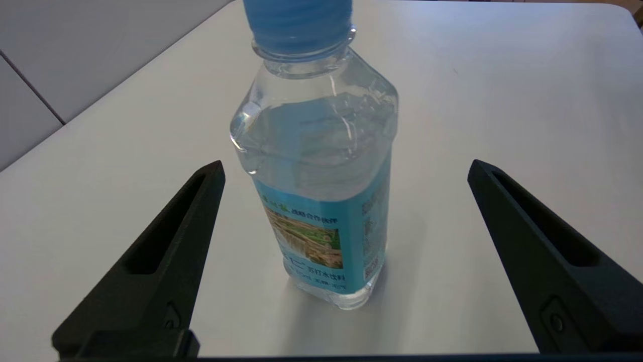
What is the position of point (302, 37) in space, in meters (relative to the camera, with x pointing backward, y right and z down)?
(-0.092, -0.007, -0.042)

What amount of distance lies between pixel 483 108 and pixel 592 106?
0.100 m

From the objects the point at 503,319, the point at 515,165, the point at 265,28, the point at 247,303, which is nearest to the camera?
the point at 265,28

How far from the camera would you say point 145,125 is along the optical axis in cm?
36.4

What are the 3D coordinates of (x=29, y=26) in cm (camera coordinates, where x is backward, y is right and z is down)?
(-32.9, -30.3, -16.2)

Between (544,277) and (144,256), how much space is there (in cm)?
9.9

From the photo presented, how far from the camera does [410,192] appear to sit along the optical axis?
0.854 feet

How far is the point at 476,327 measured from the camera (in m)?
0.187

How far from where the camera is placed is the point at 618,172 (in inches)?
9.90

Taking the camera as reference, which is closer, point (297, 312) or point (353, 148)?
point (353, 148)

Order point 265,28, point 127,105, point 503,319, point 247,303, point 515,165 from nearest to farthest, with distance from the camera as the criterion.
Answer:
point 265,28 → point 503,319 → point 247,303 → point 515,165 → point 127,105

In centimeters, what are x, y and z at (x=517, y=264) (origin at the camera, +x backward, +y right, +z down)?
(-9.1, 5.4, 2.2)

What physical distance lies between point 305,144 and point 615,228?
0.237 m

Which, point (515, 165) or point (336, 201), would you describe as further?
point (515, 165)

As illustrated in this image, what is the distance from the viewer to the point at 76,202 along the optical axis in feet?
0.963

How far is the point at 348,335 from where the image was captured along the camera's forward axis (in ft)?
0.632

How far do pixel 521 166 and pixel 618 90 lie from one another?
159 millimetres

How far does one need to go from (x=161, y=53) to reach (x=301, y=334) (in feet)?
1.540

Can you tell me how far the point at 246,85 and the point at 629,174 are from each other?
0.382m

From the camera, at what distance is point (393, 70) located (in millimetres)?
386

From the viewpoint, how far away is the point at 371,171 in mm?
119

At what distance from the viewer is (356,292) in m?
0.182

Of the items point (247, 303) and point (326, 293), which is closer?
point (326, 293)
